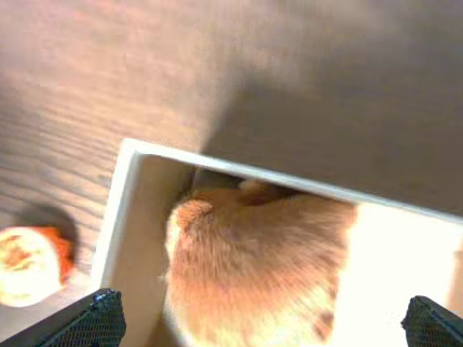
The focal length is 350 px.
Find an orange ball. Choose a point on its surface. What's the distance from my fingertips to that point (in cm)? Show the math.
Where the fingertips would meet: pixel (260, 320), depth ≈ 9.5 cm
Orange ball: pixel (22, 264), depth ≈ 22.5 cm
Forward = object depth − fingertip depth = 22.5 − 9.5 = 13.0 cm
Right of the fingertips ≈ -15.5 cm
Down from the fingertips ≈ 1.2 cm
Distance = √(forward² + right² + down²) = √(13.0² + (-15.5)² + 1.2²) = 20.3 cm
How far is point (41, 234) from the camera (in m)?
0.233
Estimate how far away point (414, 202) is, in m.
0.231
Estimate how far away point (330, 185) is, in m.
0.235
